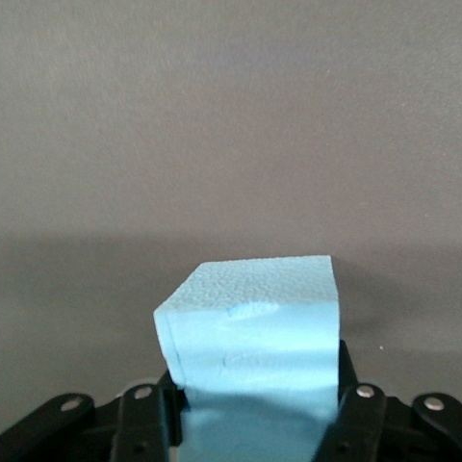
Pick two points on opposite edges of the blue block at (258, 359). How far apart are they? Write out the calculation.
Physical size ≈ 5.5 cm
Edge pixels: (166, 359), (337, 359)
Apparent size = 337 − 166 = 171 px
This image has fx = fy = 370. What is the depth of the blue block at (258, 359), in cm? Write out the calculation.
Distance = focal length × physical size ÷ apparent size = 370 × 5.5 ÷ 171 = 11.9 cm
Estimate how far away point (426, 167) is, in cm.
16.0
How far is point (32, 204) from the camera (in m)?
0.175
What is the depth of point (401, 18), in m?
0.150
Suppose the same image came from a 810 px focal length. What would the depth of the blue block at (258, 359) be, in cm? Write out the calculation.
Distance = focal length × physical size ÷ apparent size = 810 × 5.5 ÷ 171 = 26.1 cm
